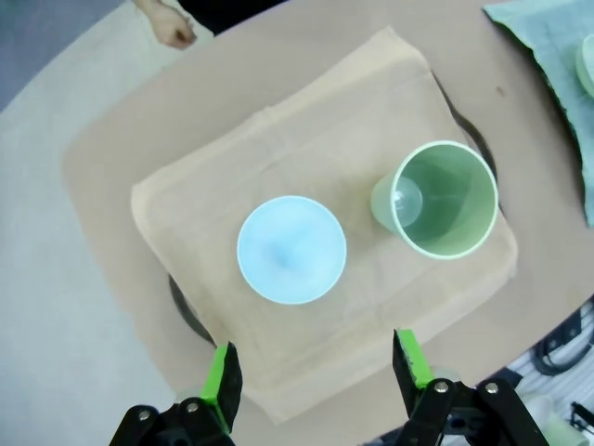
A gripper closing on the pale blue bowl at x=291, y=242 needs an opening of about 4.7 in.
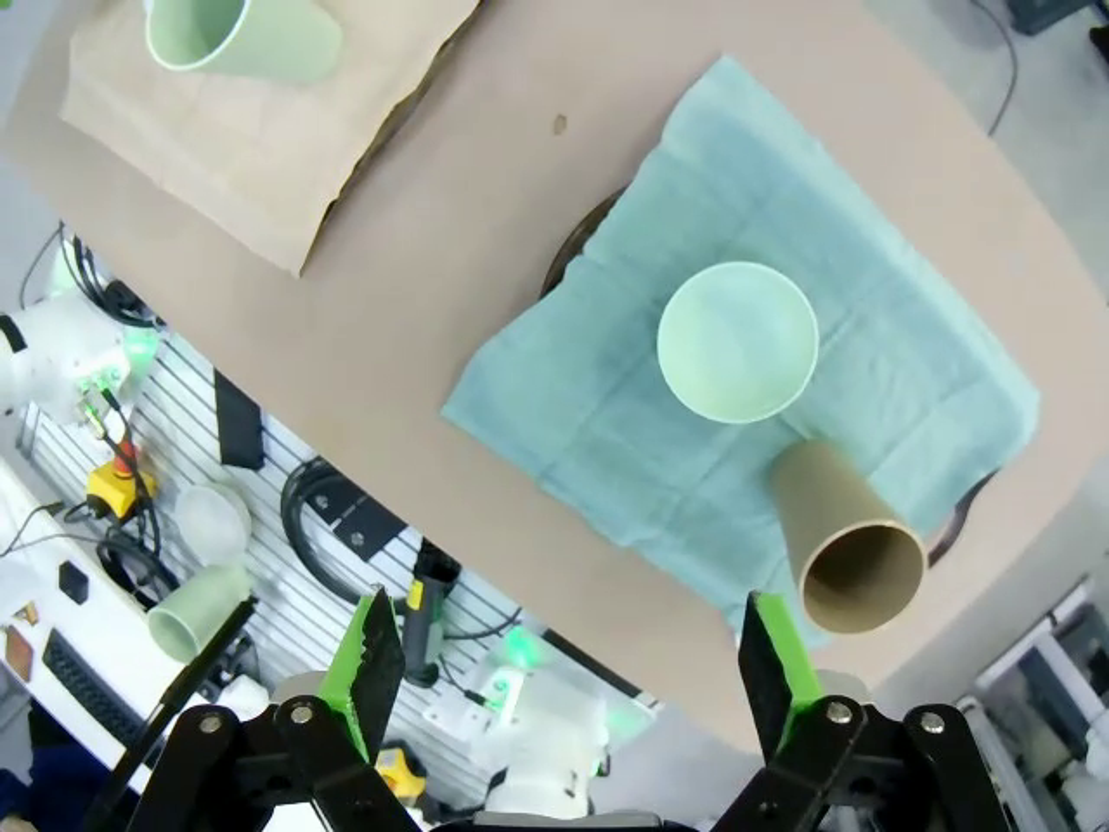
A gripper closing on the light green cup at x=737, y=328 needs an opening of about 4.4 in.
